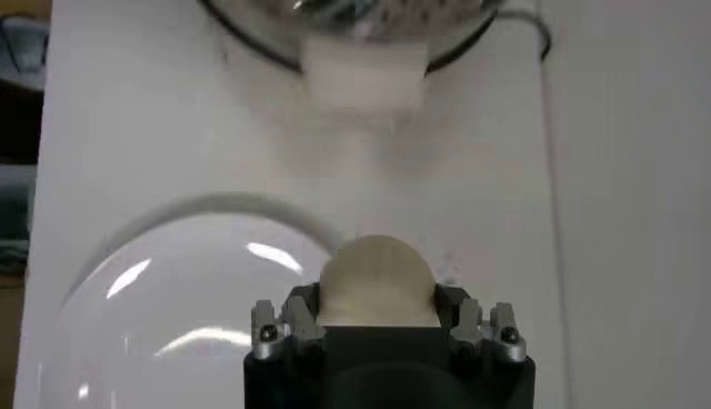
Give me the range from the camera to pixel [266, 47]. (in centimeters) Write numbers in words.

Twenty-six centimetres.

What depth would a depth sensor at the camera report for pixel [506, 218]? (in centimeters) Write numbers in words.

Forty-six centimetres.

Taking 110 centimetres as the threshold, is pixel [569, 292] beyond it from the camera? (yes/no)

No.

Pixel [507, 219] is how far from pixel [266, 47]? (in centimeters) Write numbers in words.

Thirty-four centimetres.

